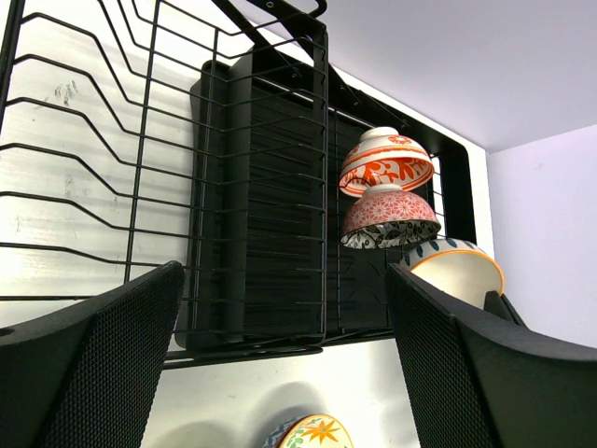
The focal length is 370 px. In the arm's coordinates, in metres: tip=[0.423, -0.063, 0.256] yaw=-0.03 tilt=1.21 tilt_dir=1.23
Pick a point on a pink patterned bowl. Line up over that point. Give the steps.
Pink patterned bowl: pixel (390, 217)
Where the gripper would land: (123, 289)
Gap right in the picture ≈ 0.218 m
Gap up in the picture ≈ 0.079 m
Picture right, in the arm's axes = (cos(yaw), sin(yaw)) = (cos(-0.03), sin(-0.03)) = (1.000, -0.030)
Picture up, in the arm's axes = (-sin(yaw), cos(yaw)) = (0.030, 1.000)
Move = gap right × picture right + gap up × picture up = 0.218 × (1.000, -0.030) + 0.079 × (0.030, 1.000) = (0.220, 0.072) m
New position = tip + move = (0.423, -0.063) + (0.220, 0.072) = (0.643, 0.009) m
Distance to move = √(0.220² + 0.072²) = 0.231 m
Lined up to begin with (within 0.02 m)? 0.231 ≥ 0.02, so no
